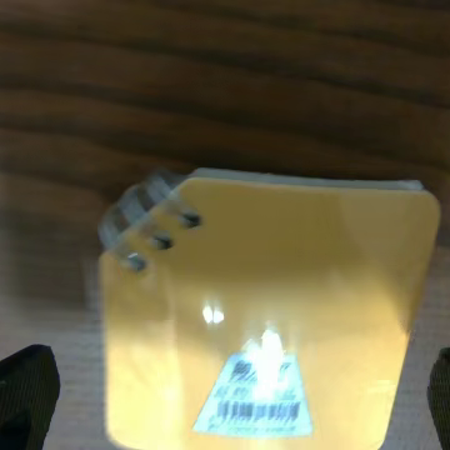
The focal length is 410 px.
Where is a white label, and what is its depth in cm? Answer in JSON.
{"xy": [255, 405], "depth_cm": 10.5}
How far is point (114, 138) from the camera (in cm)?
10.0
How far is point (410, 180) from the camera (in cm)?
10.5
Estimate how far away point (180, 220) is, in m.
0.090
